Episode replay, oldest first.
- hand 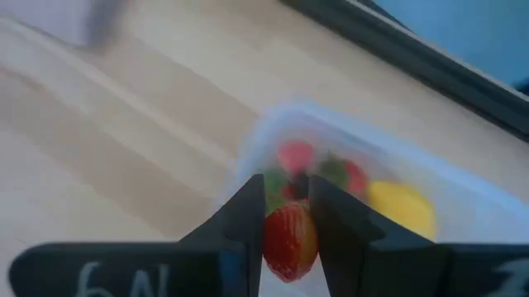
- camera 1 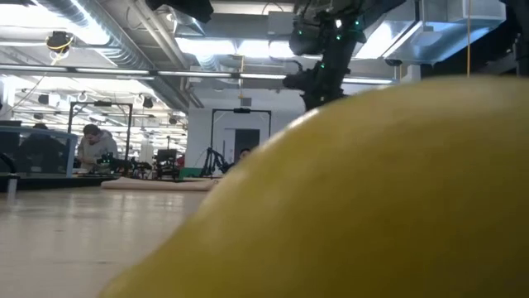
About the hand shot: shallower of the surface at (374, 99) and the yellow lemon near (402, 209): yellow lemon near (402, 209)
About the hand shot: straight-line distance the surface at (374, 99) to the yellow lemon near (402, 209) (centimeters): 9.9
